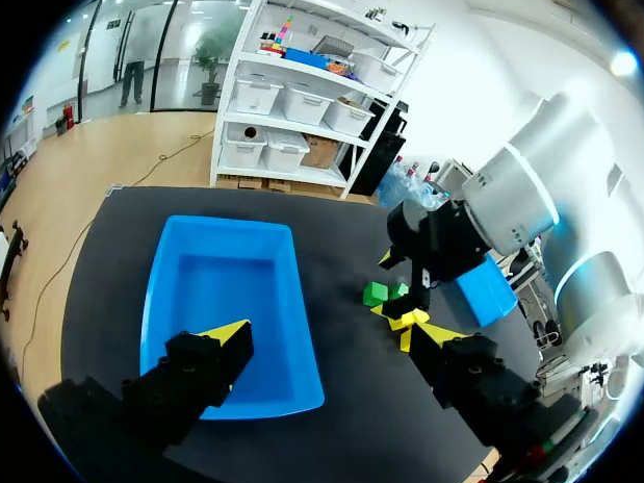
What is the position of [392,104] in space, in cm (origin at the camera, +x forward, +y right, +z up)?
(128.6, 49.4, 98.1)

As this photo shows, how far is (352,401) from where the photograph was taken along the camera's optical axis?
22.8 centimetres

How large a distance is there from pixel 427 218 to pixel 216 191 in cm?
37.6

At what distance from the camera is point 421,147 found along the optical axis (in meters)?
2.26

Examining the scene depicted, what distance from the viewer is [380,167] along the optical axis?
1.83 m

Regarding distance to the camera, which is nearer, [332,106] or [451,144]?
[332,106]

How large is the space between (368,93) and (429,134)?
137.0 cm

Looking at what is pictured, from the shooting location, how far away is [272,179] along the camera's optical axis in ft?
5.38

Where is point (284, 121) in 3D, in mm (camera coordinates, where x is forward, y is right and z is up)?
(1219, -241, 755)

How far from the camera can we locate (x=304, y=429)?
0.18 m

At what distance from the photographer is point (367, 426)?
20.6 cm

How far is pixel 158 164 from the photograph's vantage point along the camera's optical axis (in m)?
1.31

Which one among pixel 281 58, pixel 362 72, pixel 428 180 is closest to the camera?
pixel 281 58

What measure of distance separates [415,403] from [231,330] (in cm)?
31.6

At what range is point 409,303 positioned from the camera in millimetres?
253

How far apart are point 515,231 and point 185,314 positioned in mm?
372

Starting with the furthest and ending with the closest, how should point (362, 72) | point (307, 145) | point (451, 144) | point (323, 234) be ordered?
1. point (451, 144)
2. point (307, 145)
3. point (362, 72)
4. point (323, 234)

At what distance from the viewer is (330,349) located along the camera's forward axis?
0.893 feet

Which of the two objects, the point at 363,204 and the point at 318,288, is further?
the point at 363,204

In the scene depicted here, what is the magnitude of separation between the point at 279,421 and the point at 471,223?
0.30 meters

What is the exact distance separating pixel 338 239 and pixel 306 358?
0.27m

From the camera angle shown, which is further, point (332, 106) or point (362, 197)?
point (362, 197)

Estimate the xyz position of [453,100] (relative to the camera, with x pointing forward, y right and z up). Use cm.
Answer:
(180.5, 149.1, 164.5)
